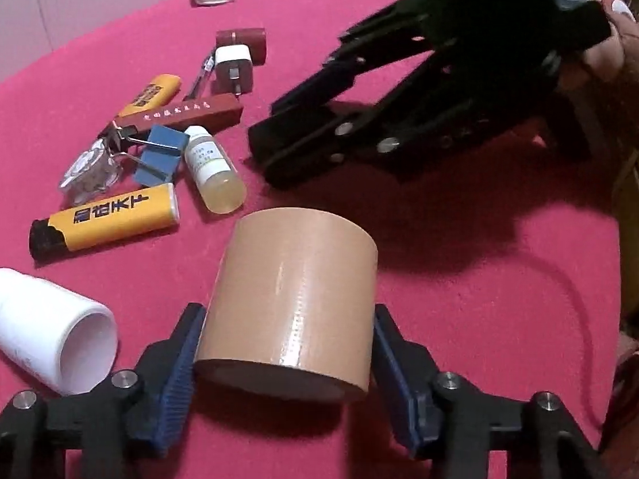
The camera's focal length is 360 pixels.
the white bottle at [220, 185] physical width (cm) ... 1.8
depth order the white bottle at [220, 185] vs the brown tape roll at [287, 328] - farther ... white bottle
